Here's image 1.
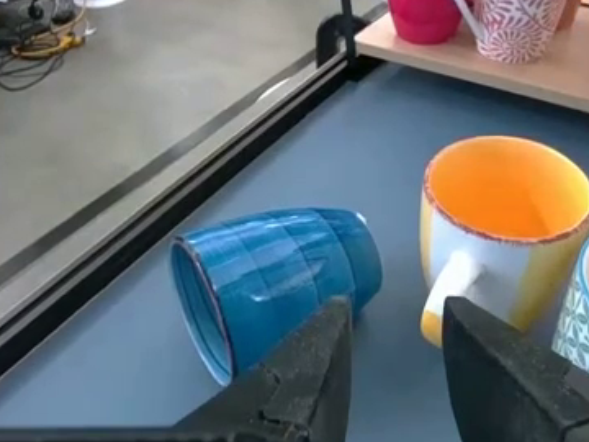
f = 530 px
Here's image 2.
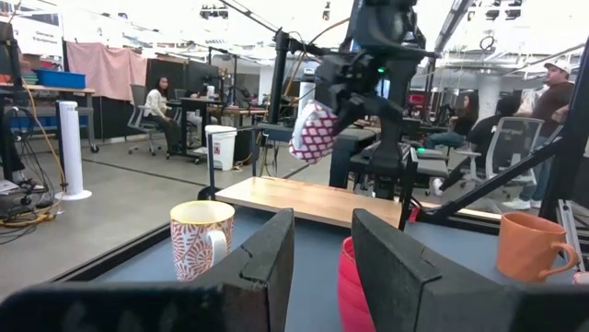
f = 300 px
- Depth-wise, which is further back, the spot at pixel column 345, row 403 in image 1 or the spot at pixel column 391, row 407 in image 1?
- That's the spot at pixel column 391, row 407 in image 1.
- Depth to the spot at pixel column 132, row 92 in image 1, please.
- About 97.8 in.
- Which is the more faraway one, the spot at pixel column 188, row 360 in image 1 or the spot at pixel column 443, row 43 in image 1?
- It's the spot at pixel column 443, row 43 in image 1.
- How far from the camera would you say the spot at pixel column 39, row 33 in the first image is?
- Looks like 120.0 in.
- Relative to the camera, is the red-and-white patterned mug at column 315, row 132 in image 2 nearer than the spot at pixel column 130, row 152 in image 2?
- Yes
